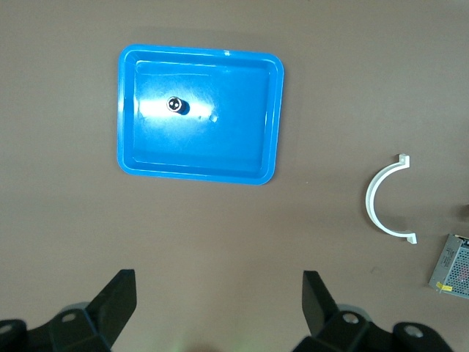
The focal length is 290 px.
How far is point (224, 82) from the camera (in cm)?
59.2
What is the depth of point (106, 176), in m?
0.630
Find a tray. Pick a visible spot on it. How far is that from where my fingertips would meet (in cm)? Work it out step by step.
Where the fingertips would meet: pixel (218, 286), depth: about 16.4 cm
Tray: pixel (271, 118), depth: about 58.5 cm
Ahead = object depth - fingertip depth = 58.5 - 16.4 = 42.1 cm
Right of the fingertips: about 8.2 cm
Down from the fingertips: about -18.7 cm
Distance = sqrt(ahead^2 + right^2 + down^2) = sqrt(42.1^2 + 8.2^2 + (-18.7)^2) = 46.8 cm
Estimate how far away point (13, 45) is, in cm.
59.0
